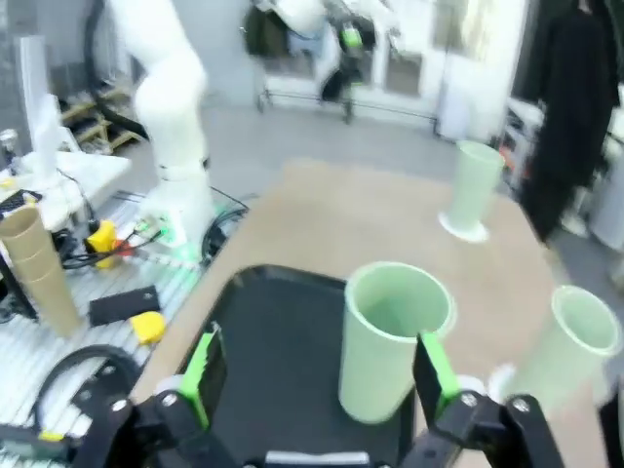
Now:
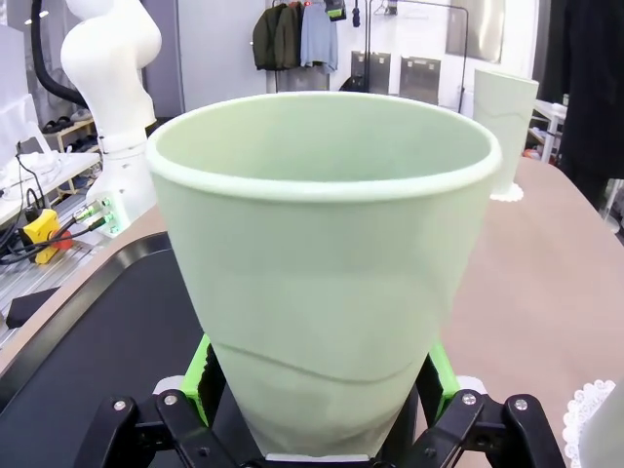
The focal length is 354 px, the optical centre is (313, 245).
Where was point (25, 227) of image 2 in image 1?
[90, 238]
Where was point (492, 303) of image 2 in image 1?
[455, 313]
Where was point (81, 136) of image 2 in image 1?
[77, 118]
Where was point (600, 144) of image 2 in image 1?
[567, 156]
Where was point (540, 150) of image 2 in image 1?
[513, 148]
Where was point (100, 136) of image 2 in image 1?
[162, 166]
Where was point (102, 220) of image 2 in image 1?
[160, 233]
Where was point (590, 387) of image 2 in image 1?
[506, 363]
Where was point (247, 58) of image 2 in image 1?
[235, 39]
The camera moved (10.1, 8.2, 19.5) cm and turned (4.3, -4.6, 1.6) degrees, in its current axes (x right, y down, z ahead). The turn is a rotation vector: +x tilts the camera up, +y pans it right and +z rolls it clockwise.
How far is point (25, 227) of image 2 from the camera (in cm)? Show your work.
Match in image 1: (90, 238)
Lens distortion: too large to triangulate
Depth ≈ 49.0 cm
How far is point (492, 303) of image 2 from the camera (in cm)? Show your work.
Match in image 1: (455, 313)
Lens distortion: too large to triangulate
Depth ≈ 25.6 cm
